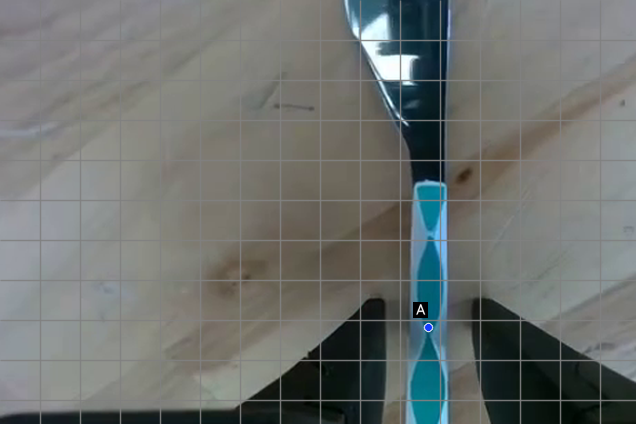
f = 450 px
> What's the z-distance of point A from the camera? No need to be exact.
Around 101 millimetres
